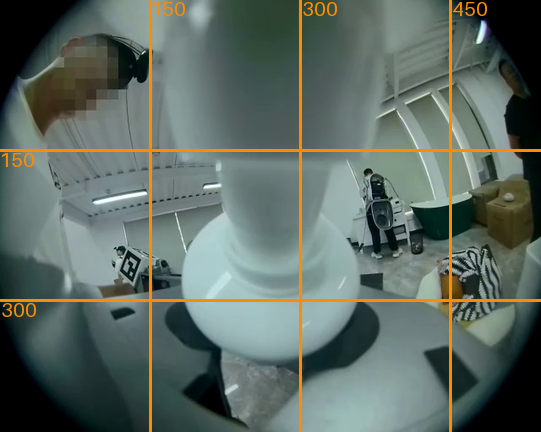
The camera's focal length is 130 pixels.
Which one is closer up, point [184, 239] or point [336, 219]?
Going with point [336, 219].
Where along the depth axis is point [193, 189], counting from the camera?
Depth: 352 cm.
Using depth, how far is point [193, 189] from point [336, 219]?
I get 411 cm.
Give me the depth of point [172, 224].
Looks like 362 cm.
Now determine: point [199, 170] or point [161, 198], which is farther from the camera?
Farther: point [161, 198]
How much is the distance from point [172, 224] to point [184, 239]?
Around 66 cm, point to point.
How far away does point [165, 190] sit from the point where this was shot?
It's roughly 284 cm from the lens.
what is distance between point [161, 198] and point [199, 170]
Estimated: 190 cm.
